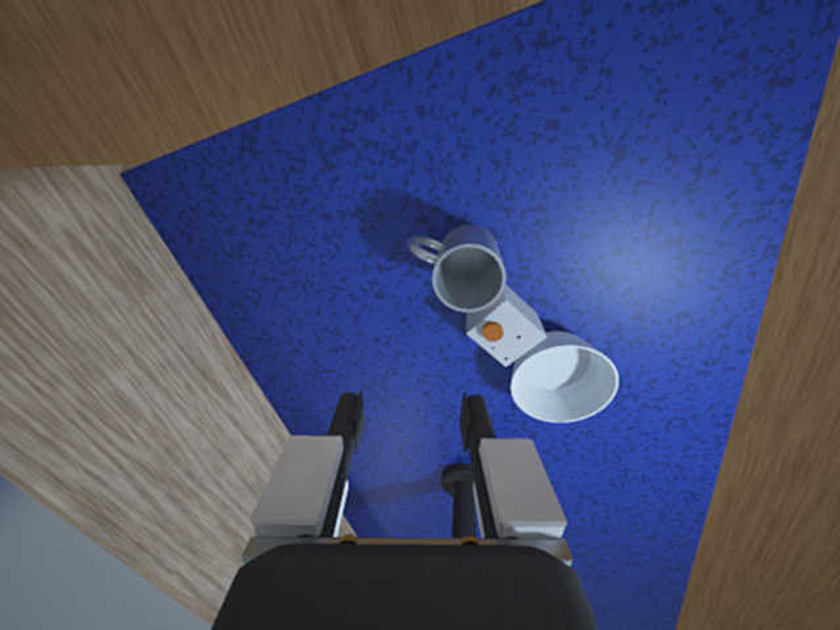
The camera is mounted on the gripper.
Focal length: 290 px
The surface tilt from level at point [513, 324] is 0°.
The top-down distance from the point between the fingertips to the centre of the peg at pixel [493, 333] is 9 centimetres.
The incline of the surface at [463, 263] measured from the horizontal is 0°.
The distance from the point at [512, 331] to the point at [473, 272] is 9 centimetres.
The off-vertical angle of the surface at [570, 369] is 90°.
